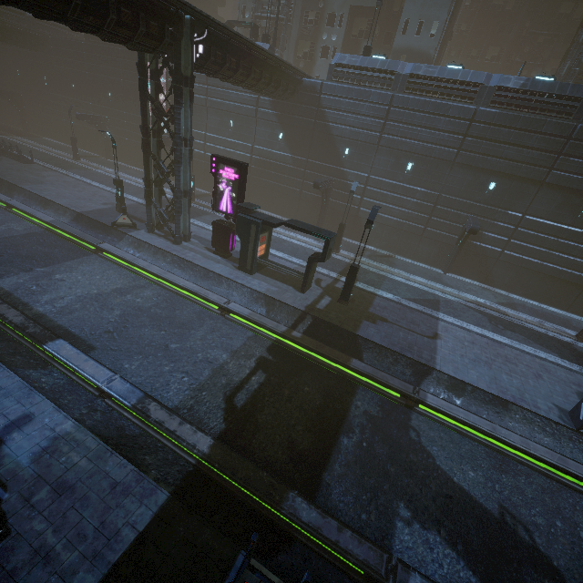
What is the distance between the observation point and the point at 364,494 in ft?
30.3

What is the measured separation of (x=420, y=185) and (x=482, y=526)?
73.5 feet

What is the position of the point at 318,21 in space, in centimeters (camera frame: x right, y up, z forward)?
(319, 3211, 3466)

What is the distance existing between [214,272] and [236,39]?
551 inches

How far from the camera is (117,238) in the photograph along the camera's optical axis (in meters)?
20.0

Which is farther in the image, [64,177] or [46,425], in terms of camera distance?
[64,177]

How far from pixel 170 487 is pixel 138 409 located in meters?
2.76

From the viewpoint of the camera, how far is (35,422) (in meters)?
8.14

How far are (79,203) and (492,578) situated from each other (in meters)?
30.4

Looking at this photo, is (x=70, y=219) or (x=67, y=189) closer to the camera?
(x=70, y=219)

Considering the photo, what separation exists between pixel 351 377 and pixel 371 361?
5.35 ft

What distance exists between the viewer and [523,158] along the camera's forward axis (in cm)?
2044

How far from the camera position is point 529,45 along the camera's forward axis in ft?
146

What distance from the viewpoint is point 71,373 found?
10727mm

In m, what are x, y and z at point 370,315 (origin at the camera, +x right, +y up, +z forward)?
(4.49, -1.37, 16.59)

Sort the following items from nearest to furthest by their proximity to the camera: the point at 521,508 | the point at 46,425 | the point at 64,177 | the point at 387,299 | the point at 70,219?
the point at 46,425 < the point at 521,508 < the point at 387,299 < the point at 70,219 < the point at 64,177

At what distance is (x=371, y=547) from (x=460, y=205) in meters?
23.5

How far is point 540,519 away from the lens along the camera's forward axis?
959cm

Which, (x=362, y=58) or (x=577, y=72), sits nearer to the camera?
(x=362, y=58)

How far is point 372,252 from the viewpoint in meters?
26.0

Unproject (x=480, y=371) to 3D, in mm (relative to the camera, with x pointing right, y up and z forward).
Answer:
(9129, -3849, 14078)

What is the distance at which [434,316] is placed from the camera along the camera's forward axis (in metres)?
18.0

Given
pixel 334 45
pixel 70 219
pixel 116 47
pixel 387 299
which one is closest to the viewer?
pixel 387 299
